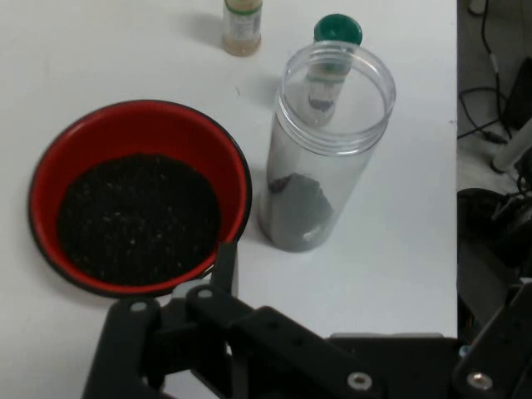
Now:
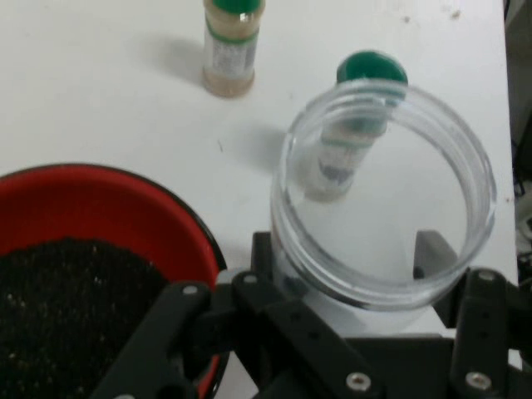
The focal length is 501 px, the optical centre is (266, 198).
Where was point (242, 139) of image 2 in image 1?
[253, 85]
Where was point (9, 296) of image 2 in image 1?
[109, 184]
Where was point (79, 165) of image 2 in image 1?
[147, 101]
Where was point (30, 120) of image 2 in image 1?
[102, 77]
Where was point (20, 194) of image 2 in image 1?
[111, 121]
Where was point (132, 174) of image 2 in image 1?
[181, 106]
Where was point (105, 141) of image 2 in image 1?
[155, 91]
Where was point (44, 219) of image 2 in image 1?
[125, 138]
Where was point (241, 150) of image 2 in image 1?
[253, 94]
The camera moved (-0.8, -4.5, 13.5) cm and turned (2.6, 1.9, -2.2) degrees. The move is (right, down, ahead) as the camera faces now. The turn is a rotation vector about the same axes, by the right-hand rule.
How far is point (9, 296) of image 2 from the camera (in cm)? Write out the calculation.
Same point in image 1: (109, 184)
Lens distortion: small
Without the rotation = (109, 184) rotated by (-2.6, -1.9, 2.2) degrees = (91, 200)
Disparity in y = 200 − 296 = -96 px
Pixels from centre = 200 − 198 = 2 px
Depth = (focal length × move down − pixels from centre × move ahead) ÷ disparity = (501 × (-4.5) − 2 × 13.5) ÷ (-96) = (-2254.5 − 27) ÷ (-96) = -2281.5 ÷ (-96) = 23.8 cm
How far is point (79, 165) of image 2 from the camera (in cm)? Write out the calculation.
Same point in image 1: (147, 101)
Lens distortion: small
Without the rotation = (147, 101) rotated by (-2.6, -1.9, 2.2) degrees = (134, 119)
Disparity in x = 134 − 79 = 55 px
Pixels from centre = 134 − 266 = -132 px
Depth = (focal length × move right − pixels from centre × move ahead) ÷ disparity = (501 × (-0.8) − (-132) × 13.5) ÷ 55 = (-400.8 − (-1782)) ÷ 55 = 1381.2 ÷ 55 = 25.1 cm
